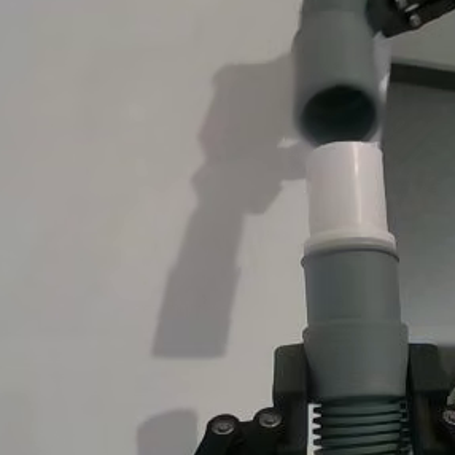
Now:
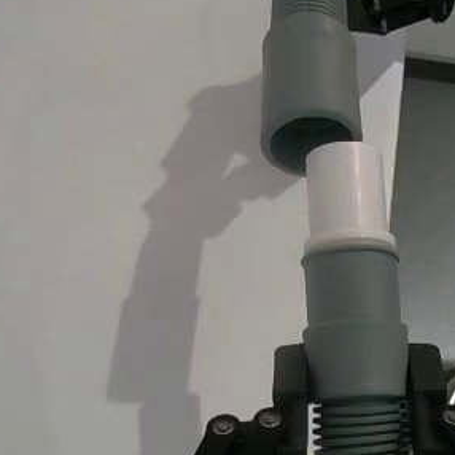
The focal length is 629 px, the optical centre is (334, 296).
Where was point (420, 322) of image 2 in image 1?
[427, 326]
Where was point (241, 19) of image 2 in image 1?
[239, 13]
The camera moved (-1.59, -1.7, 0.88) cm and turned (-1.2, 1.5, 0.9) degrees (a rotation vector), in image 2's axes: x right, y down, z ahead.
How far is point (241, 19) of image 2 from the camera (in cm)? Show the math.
Match in image 1: (239, 13)
Lens distortion: small
Corrected for the turn = (239, 13) rotated by (1.2, -1.5, -0.9) degrees = (216, -3)
Disparity in x = 216 − 241 = -25 px
Pixels from centre = 216 − 334 = -118 px
Depth = (focal length × move right − pixels from centre × move ahead) ÷ disparity = (629 × (-1.59) − (-118) × 0.88) ÷ (-25) = (-1000.11 − (-103.84)) ÷ (-25) = -896.27 ÷ (-25) = 35.9 cm
